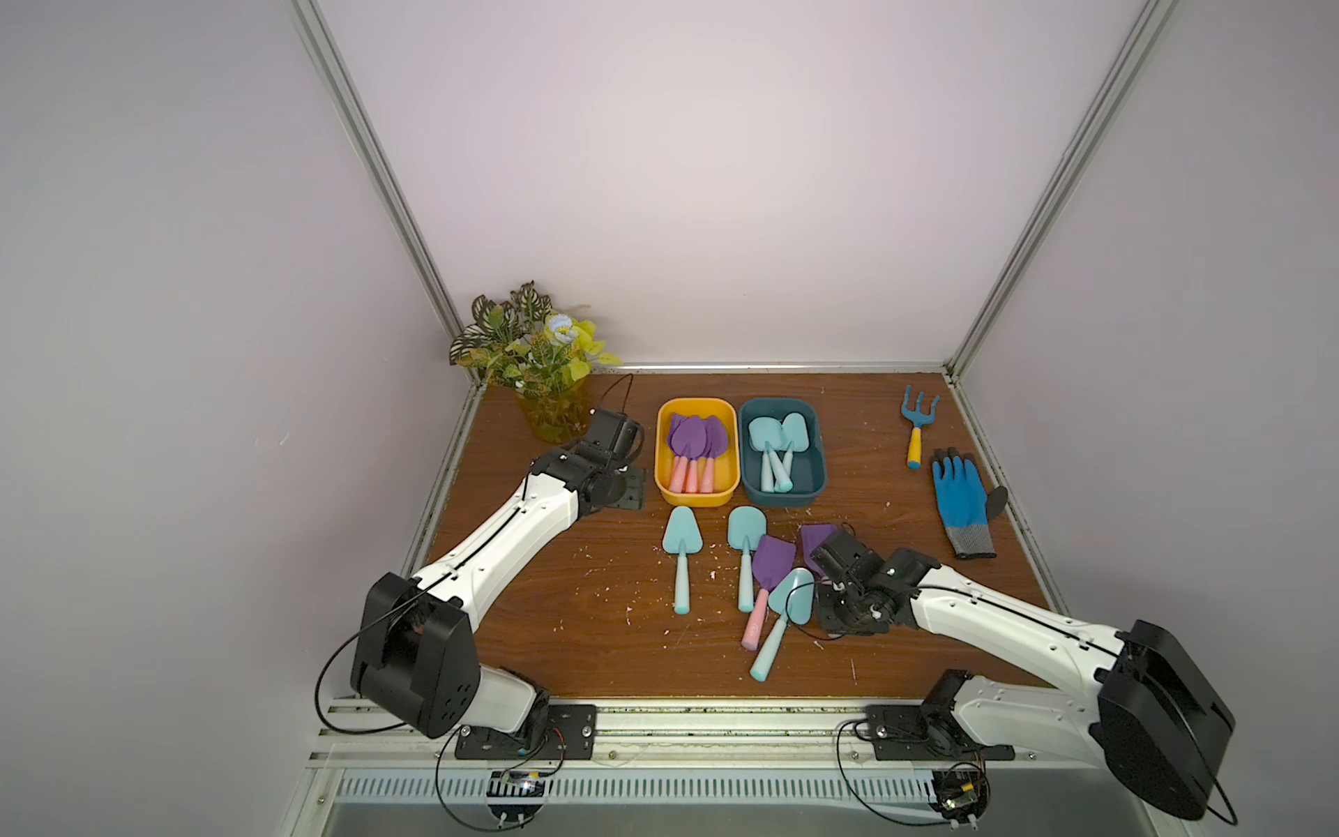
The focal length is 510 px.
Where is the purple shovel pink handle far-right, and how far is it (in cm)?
(714, 433), 109.0 cm
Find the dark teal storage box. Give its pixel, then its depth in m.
(810, 473), 1.027 m
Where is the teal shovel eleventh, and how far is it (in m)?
(794, 425), 1.089 m
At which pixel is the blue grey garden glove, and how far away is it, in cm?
(968, 507), 97.9 cm
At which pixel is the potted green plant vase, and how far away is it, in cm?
(548, 358), 99.0 cm
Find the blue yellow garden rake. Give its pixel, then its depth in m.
(918, 418), 1.127 m
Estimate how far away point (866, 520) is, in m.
0.97
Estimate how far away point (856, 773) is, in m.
0.72
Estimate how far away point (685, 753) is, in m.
0.74
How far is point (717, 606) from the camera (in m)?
0.87
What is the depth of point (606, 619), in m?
0.86
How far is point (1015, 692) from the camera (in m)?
0.58
